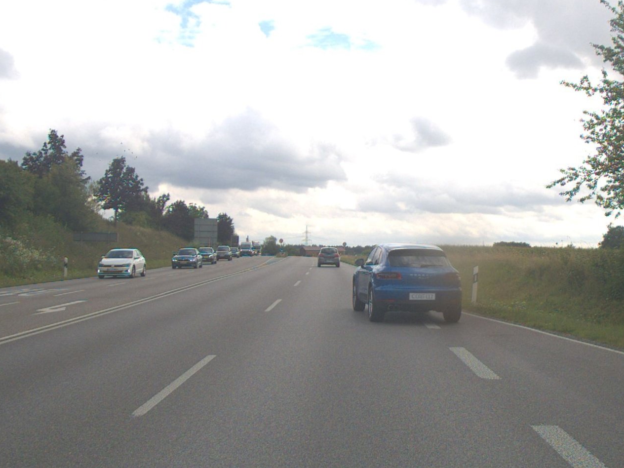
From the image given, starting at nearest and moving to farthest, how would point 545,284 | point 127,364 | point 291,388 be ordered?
point 291,388, point 127,364, point 545,284

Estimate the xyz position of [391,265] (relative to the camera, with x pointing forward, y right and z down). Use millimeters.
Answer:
(15832, 1596, 596)

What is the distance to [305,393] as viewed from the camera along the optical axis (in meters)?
8.37

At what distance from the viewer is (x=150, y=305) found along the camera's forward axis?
70.0 feet

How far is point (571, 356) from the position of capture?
11208 mm

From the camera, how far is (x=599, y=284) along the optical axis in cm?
2088

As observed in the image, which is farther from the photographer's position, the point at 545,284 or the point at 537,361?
the point at 545,284

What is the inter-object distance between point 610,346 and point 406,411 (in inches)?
257

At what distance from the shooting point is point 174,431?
6.67 metres

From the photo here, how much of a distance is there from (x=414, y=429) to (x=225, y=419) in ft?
5.48

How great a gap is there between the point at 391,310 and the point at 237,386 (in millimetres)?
7275

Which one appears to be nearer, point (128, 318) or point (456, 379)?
point (456, 379)

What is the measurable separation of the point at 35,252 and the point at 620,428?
136 feet

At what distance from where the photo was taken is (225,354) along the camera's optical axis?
11.3m

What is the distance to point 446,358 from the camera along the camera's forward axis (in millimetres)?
10883

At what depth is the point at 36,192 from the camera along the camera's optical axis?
5556 centimetres

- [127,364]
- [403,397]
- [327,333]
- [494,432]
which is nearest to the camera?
[494,432]

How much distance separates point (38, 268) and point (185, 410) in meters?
38.7

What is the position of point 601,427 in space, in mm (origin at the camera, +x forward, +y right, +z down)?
(6746, 2505, 1598)

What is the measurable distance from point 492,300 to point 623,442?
18419 mm

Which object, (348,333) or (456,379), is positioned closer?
(456,379)

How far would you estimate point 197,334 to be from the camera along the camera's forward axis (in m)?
14.0

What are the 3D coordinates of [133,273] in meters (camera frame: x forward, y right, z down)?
(41.12, -9.01, 1.89)
